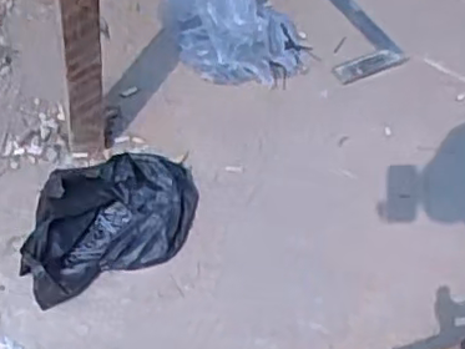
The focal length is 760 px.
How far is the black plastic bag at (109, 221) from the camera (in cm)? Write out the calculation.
Edges: (19, 252), (194, 182)
Real size ≈ 29.0 cm
Size in the image = √((194 - 19)² + (252 - 182)²) = 188 px
Distance = focal length × real size / size in the image = 760 × 29.0 / 188 = 117.2 cm
